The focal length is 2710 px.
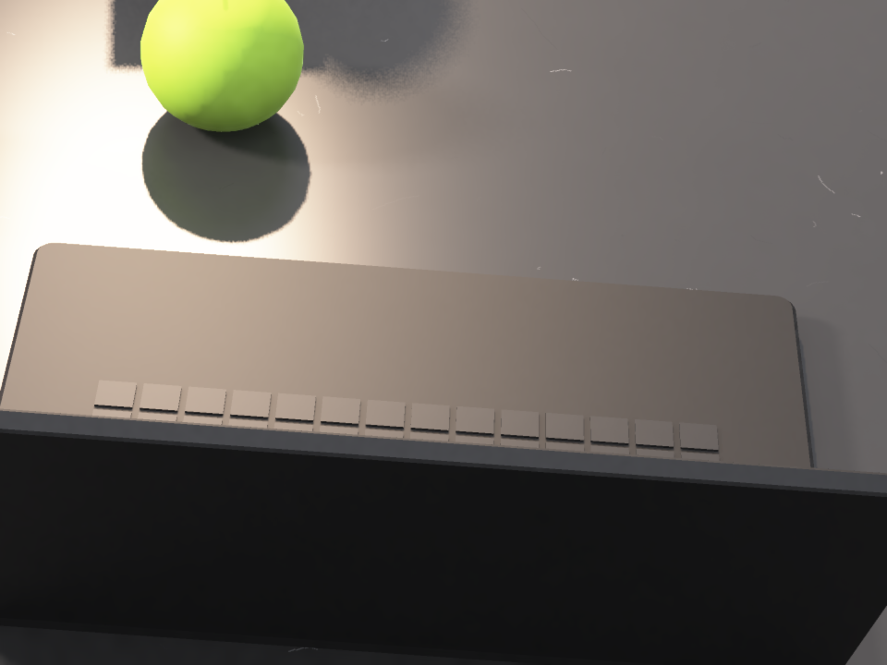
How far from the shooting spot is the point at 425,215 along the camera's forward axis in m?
1.278

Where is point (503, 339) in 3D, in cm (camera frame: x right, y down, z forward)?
(2.6, 0.3, 119.1)

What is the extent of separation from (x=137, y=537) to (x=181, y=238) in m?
0.332

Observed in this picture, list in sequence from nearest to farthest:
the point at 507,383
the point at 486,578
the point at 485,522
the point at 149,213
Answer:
the point at 485,522, the point at 486,578, the point at 507,383, the point at 149,213

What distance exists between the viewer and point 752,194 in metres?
1.310

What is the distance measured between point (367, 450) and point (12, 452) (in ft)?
0.376

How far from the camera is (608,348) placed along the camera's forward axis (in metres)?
1.191

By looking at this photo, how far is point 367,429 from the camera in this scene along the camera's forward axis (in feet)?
3.727

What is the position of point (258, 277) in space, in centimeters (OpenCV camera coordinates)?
(-8.3, -2.5, 121.3)

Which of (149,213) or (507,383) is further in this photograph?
(149,213)

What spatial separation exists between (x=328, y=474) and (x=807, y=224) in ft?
1.594

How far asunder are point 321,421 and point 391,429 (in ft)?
0.096

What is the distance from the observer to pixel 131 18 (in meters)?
1.392

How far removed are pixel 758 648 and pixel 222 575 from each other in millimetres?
206

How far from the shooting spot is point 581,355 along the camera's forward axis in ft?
3.892

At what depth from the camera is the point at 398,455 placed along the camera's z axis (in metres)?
0.852

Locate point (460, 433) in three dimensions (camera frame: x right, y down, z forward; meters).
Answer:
(0.007, 0.043, 1.140)

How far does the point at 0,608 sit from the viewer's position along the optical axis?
1.032 m

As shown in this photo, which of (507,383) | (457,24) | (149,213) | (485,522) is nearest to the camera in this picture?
(485,522)

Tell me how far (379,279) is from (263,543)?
298 millimetres

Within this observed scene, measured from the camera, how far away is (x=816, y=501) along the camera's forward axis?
86.4cm

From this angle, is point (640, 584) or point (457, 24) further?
point (457, 24)

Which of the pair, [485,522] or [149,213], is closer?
[485,522]
